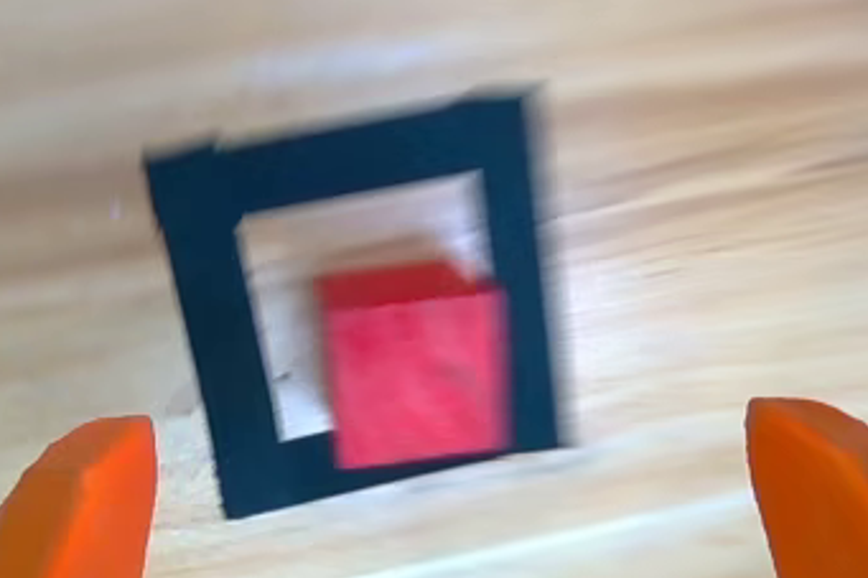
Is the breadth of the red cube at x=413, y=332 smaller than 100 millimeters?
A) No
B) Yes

B) Yes

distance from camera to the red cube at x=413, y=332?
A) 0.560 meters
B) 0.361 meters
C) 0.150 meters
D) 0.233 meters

D) 0.233 meters

